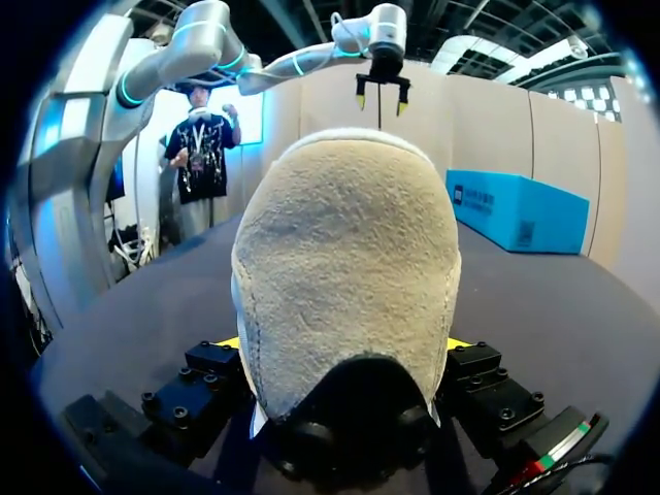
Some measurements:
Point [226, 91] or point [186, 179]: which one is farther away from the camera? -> Point [226, 91]
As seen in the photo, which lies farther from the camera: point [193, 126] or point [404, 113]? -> Point [404, 113]
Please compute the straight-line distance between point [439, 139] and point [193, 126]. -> ~184 centimetres
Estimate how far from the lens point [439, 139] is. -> ~147 centimetres
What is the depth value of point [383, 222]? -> ~6 centimetres
